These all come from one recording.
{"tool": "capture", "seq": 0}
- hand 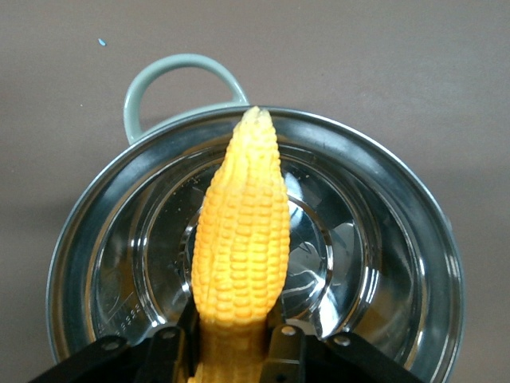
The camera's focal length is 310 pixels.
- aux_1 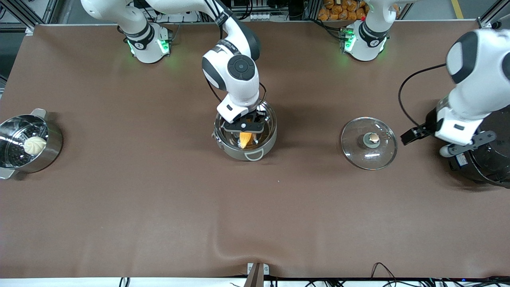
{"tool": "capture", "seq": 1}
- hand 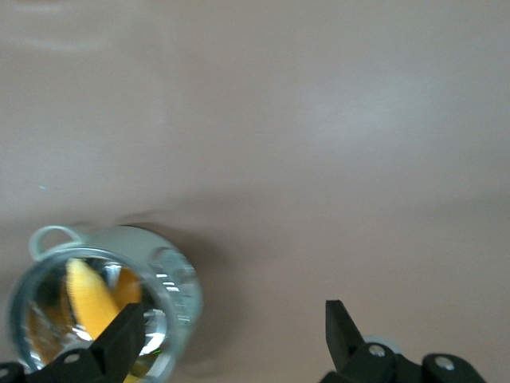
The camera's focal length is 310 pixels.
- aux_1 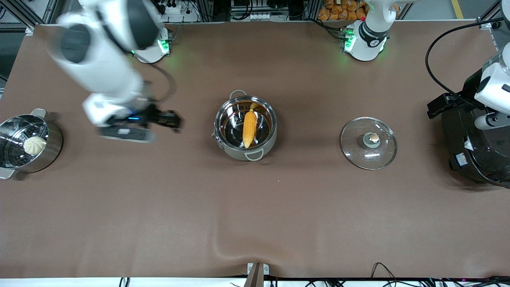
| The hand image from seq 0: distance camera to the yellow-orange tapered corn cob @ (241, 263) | 128 millimeters |
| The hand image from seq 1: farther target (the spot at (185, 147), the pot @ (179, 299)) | the spot at (185, 147) |
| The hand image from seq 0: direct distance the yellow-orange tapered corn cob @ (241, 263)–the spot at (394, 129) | 231 millimeters |
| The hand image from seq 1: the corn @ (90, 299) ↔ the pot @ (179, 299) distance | 119 millimeters |
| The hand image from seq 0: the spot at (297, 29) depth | 279 millimeters |
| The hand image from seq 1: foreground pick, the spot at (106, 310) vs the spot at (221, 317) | the spot at (106, 310) |
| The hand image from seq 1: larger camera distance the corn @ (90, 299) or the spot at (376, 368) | the corn @ (90, 299) |
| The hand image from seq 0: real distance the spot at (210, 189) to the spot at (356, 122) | 202 millimeters |
